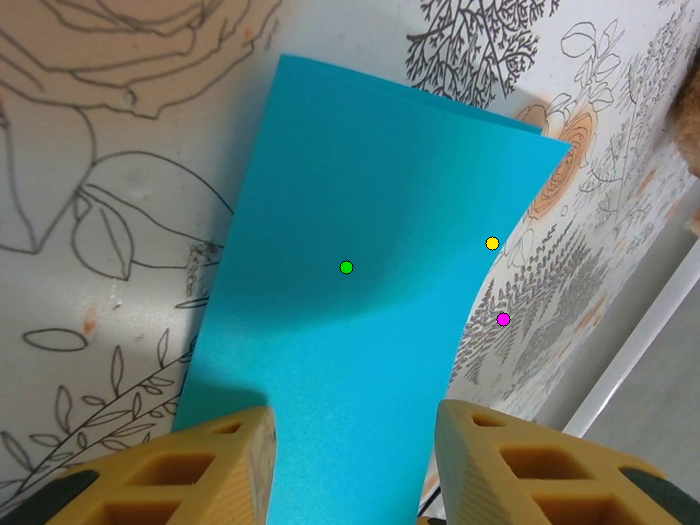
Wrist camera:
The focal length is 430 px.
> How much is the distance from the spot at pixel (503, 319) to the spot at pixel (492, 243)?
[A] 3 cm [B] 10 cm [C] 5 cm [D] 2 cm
B
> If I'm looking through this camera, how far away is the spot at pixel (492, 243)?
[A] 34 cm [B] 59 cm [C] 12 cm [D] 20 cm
C
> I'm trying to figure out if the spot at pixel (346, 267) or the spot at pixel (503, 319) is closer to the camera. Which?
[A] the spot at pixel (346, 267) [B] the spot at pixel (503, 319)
A
